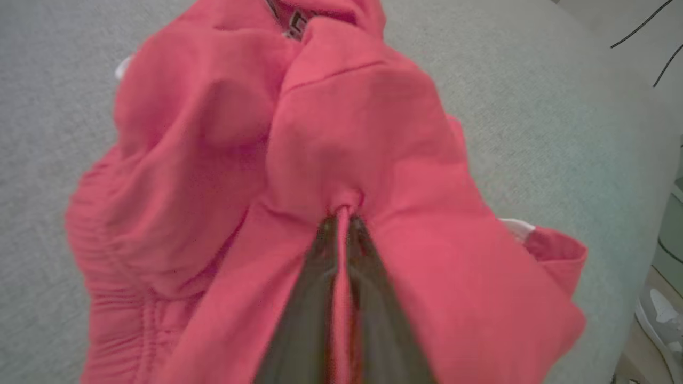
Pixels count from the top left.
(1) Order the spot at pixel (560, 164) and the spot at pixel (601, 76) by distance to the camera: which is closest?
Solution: the spot at pixel (560, 164)
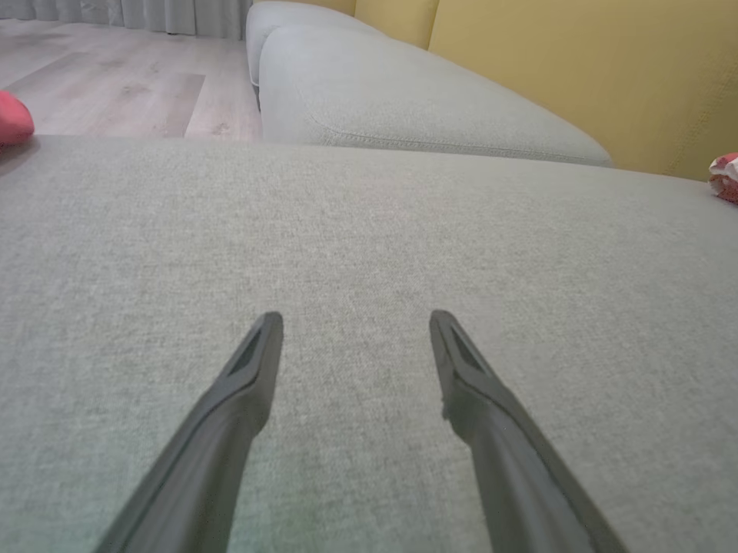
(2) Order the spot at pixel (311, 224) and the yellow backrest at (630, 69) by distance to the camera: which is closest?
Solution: the spot at pixel (311, 224)
